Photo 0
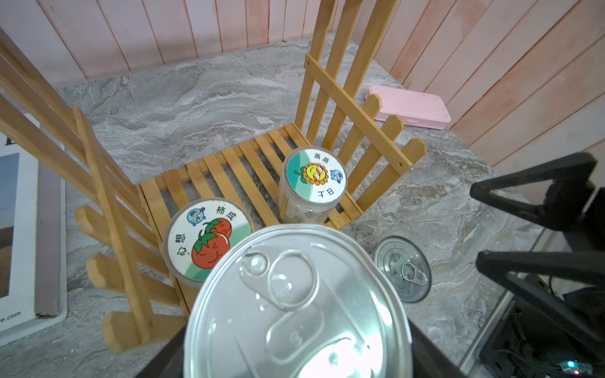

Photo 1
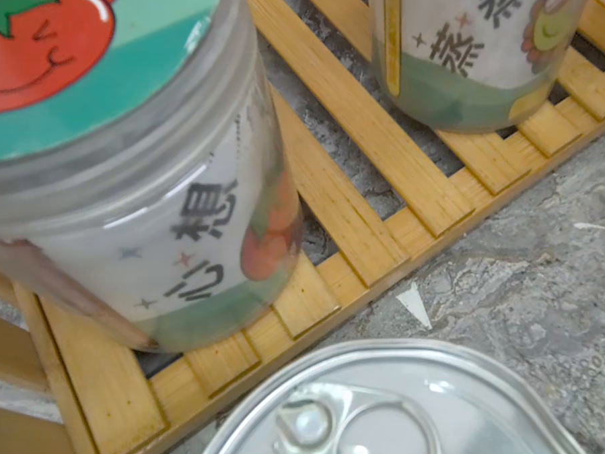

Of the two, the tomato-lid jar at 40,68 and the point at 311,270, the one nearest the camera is the tomato-lid jar at 40,68.
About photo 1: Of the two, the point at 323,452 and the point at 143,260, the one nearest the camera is the point at 323,452.
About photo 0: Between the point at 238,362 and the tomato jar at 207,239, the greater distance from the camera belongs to the tomato jar at 207,239.
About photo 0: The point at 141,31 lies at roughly 41.3 centimeters from the camera.
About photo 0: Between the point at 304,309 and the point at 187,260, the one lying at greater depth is the point at 187,260.
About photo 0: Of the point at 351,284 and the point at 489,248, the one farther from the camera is the point at 489,248.
